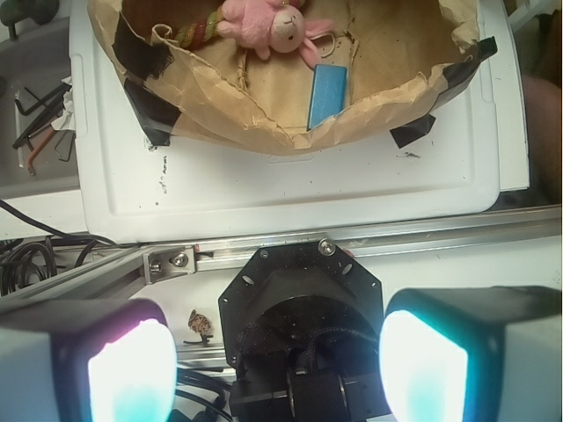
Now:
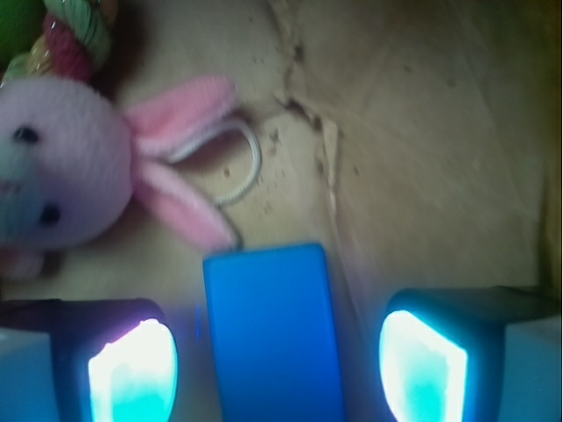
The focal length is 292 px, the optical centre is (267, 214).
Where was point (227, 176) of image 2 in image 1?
[323, 50]
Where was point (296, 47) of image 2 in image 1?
[353, 18]
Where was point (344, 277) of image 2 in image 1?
[349, 85]
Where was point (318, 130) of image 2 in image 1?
[353, 42]
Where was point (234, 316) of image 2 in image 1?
[319, 79]
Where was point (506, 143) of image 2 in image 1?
[409, 61]
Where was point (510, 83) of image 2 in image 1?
[415, 43]
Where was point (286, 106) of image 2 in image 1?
[345, 34]
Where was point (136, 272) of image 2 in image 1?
[290, 69]
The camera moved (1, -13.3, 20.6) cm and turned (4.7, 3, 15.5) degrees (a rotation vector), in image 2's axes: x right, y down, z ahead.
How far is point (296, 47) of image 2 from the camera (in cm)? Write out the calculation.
Same point in image 1: (353, 18)
Lens distortion: too large to triangulate
Estimated depth ≈ 7.9 cm
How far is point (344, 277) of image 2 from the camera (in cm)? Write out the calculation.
Same point in image 1: (349, 85)
Lens distortion: small
Corrected for the turn = (349, 85) rotated by (-4.7, -3, -15.5) degrees = (298, 99)
Parallax in y = 99 - 277 = -178 px
Pixels from centre = 99 - 214 = -115 px
Depth = (focal length · move down - pixels from centre · move ahead) / parallax = (292 · (-13.3) - (-115) · 20.6) / (-178) = (-3883.6 - (-2369)) / (-178) = -1514.6 / (-178) = 8.5 cm
